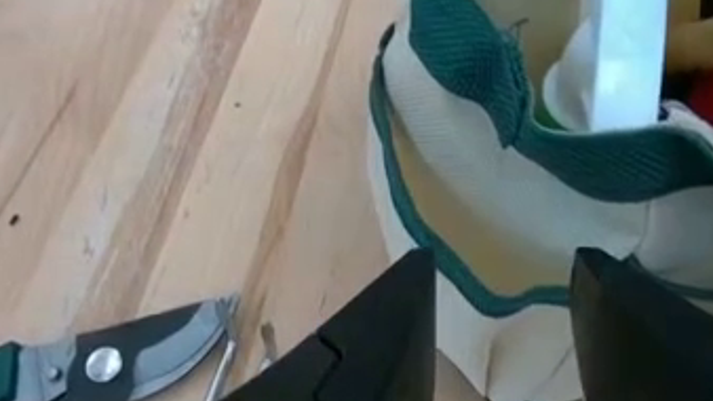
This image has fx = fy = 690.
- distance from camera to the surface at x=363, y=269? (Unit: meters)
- 0.274 meters from the camera.
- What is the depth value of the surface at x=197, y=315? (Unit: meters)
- Around 0.258 meters.
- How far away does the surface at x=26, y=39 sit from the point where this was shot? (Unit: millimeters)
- Depth: 358 millimeters.
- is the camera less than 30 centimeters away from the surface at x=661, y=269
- yes
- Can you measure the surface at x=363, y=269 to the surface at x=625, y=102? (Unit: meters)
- Approximately 0.166 meters.
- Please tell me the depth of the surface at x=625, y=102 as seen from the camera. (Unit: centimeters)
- That's 12.2 centimeters.
